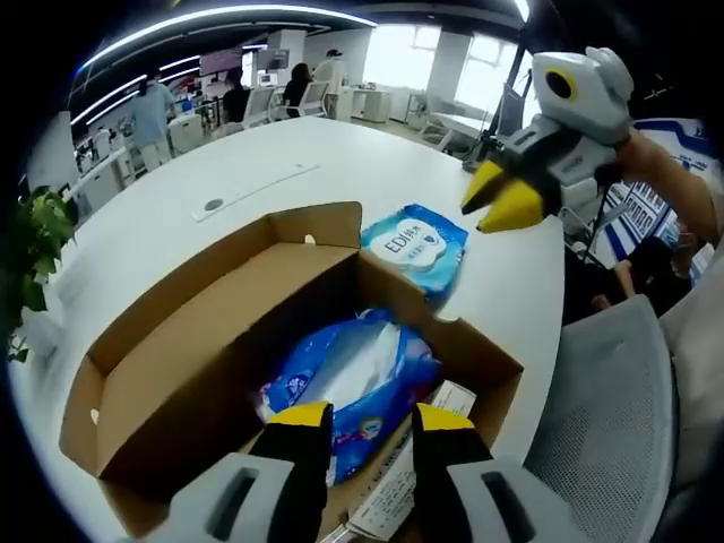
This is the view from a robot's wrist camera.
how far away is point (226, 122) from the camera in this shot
~62.6 in

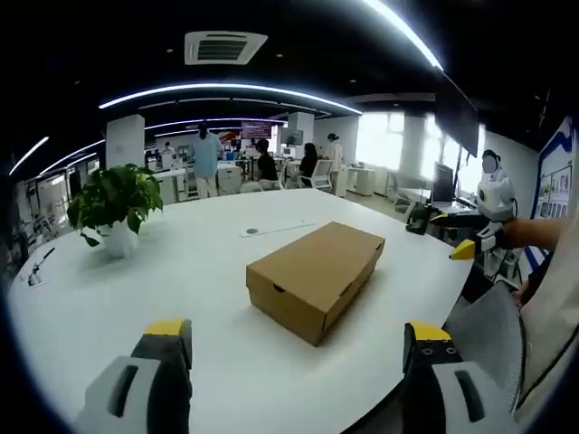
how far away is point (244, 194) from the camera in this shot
~44.0 in

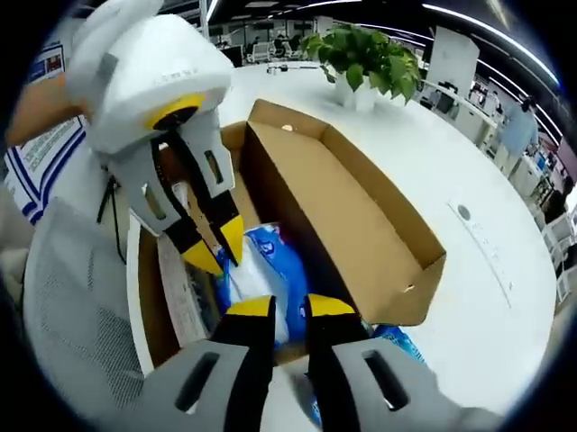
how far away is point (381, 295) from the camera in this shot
~5.0 in

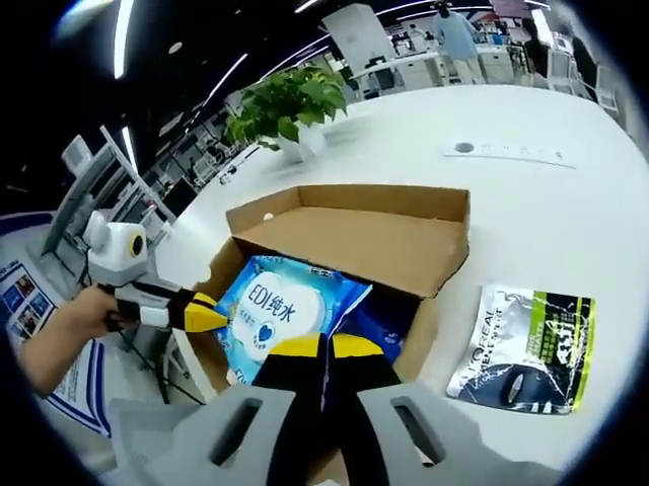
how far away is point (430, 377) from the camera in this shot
~5.8 in

